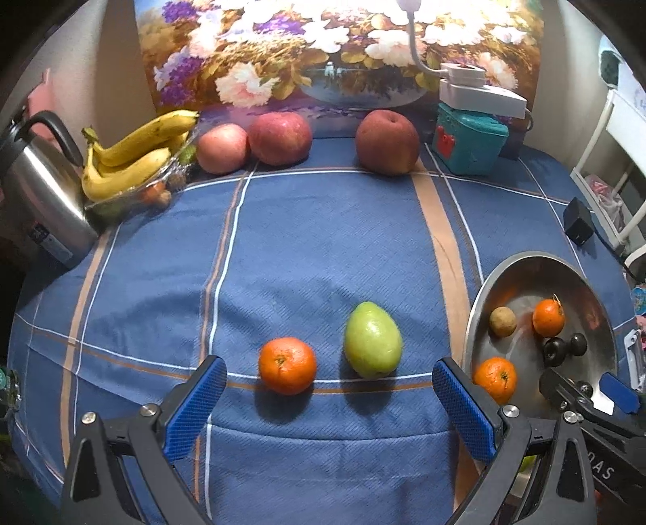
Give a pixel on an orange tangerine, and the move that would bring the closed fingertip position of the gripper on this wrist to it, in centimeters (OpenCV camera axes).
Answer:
(287, 366), offset (-2.4, 1.6, 1.5)

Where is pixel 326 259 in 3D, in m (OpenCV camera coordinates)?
(0.000, -0.021, 0.210)

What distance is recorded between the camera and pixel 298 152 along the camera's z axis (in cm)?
26.0

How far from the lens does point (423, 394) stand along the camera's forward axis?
0.159 meters

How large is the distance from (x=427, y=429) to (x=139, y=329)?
265 millimetres

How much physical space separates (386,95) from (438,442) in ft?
1.252

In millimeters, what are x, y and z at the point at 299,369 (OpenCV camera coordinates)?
(-17, 53, 147)

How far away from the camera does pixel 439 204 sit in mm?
235

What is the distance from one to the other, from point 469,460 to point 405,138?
0.989ft

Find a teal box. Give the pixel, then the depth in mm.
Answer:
(468, 139), 218 mm

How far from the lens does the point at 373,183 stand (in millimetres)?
253

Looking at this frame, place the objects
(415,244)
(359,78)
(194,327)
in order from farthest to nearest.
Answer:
(359,78), (415,244), (194,327)

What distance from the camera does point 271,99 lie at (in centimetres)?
25.8

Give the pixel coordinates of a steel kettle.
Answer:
(40,190)

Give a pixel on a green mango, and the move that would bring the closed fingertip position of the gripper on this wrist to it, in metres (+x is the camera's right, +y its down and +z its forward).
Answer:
(372, 340), offset (0.029, 0.000, 0.017)

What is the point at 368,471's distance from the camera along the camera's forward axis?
5.36 inches

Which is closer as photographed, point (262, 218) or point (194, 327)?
point (194, 327)

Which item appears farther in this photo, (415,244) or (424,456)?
(415,244)

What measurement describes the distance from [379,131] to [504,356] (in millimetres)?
247

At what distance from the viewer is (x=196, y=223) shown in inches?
9.57

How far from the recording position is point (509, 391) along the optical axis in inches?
5.06

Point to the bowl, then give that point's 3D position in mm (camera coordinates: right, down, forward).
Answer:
(525,267), at (184, -16, 175)
